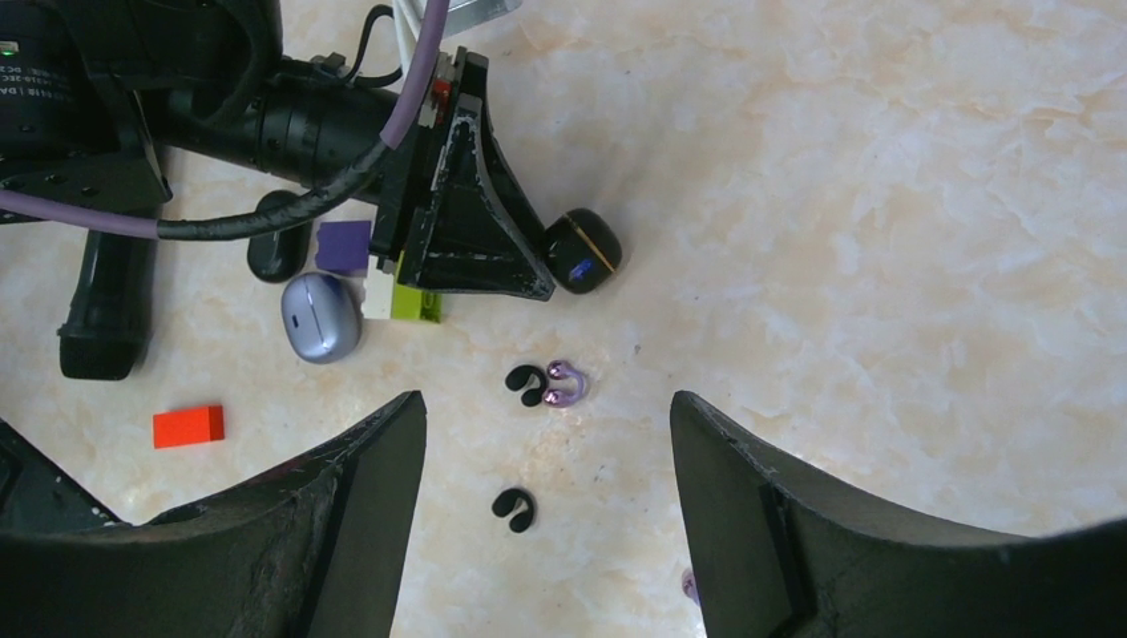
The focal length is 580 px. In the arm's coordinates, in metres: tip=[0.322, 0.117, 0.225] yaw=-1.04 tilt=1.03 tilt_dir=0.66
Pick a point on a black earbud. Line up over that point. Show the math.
Black earbud: at (514, 497)
Spot straight below the gripper: (628, 404)
Offset right in the image ≈ -0.071 m
Offset up in the image ≈ -0.057 m
Image right, in the arm's axes = (cos(yaw), sin(yaw)) = (cos(-1.04), sin(-1.04)) = (0.506, -0.862)
Image up, in the arm's axes = (-sin(yaw), cos(yaw)) = (0.862, 0.506)
Move = offset right × image right + offset up × image up = -0.071 × (0.506, -0.862) + (-0.057) × (0.862, 0.506) = (-0.085, 0.032) m
Goal = tip + move = (0.322, 0.117) + (-0.085, 0.032) = (0.237, 0.149) m
Distance to move = √((-0.085)² + 0.032²) = 0.091 m
Already lined up (within 0.02 m)? 0.091 ≥ 0.02, so no
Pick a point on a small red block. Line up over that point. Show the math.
Small red block: at (185, 425)
Spot straight below the gripper: (628, 404)
Offset right in the image ≈ -0.317 m
Offset up in the image ≈ -0.015 m
Image right, in the arm's axes = (cos(yaw), sin(yaw)) = (cos(-1.04), sin(-1.04)) = (0.506, -0.862)
Image up, in the arm's axes = (-sin(yaw), cos(yaw)) = (0.862, 0.506)
Move = offset right × image right + offset up × image up = -0.317 × (0.506, -0.862) + (-0.015) × (0.862, 0.506) = (-0.173, 0.266) m
Goal = tip + move = (0.322, 0.117) + (-0.173, 0.266) = (0.149, 0.383) m
Distance to move = √((-0.173)² + 0.266²) = 0.317 m
Already lined up (within 0.02 m)? 0.317 ≥ 0.02, so no
